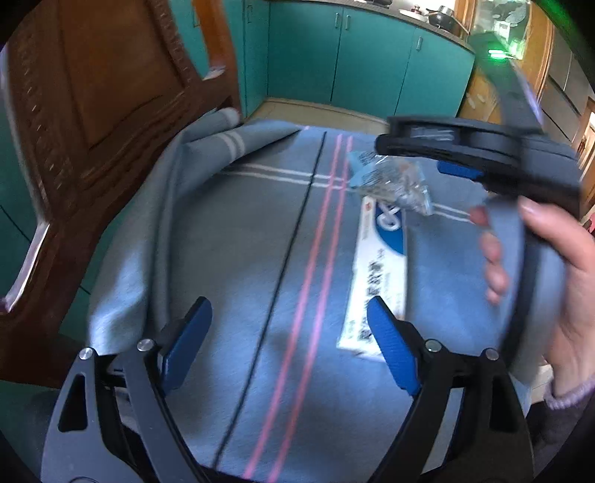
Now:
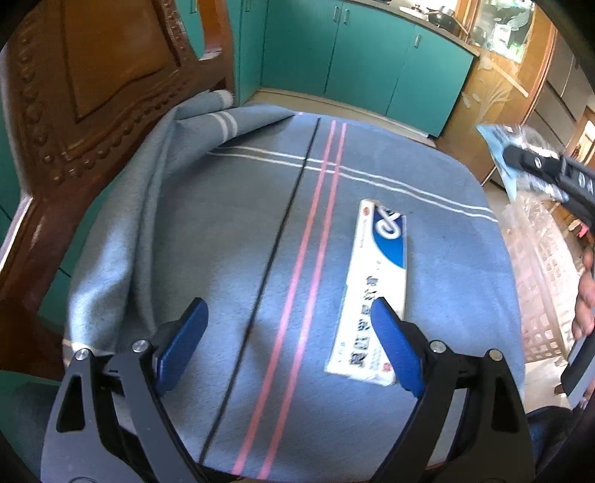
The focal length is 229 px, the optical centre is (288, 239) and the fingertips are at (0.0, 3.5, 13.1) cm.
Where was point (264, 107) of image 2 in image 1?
[270, 124]
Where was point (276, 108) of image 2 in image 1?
[282, 124]
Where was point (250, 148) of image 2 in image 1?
[258, 165]
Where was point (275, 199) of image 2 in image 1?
[284, 217]
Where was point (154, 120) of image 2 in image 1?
[162, 144]
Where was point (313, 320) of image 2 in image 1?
[322, 334]
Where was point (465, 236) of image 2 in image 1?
[468, 243]
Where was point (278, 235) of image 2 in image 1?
[288, 253]
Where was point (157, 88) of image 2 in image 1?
[164, 112]
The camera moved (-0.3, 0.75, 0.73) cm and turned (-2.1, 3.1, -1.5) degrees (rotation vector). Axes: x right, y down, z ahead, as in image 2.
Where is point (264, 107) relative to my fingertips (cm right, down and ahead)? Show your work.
In image 1: (270, 124)
Lens distortion: too large to triangulate
Estimated depth ≈ 25.0 cm
Right of the camera ≈ -2.9 cm
Down from the camera ≈ -16.4 cm
Offset = (right, down, depth) − fingertips = (-2.9, -16.4, 25.0) − (0.0, 3.5, 13.1) = (-2.9, -19.9, 11.9) cm
Between the fingers? no
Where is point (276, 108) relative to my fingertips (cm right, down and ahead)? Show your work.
In image 1: (282, 124)
Lens distortion: too large to triangulate
Estimated depth ≈ 26.5 cm
Right of the camera ≈ -1.5 cm
Down from the camera ≈ -17.2 cm
Offset = (right, down, depth) − fingertips = (-1.5, -17.2, 26.5) − (0.0, 3.5, 13.1) = (-1.5, -20.7, 13.4) cm
Between the fingers? no
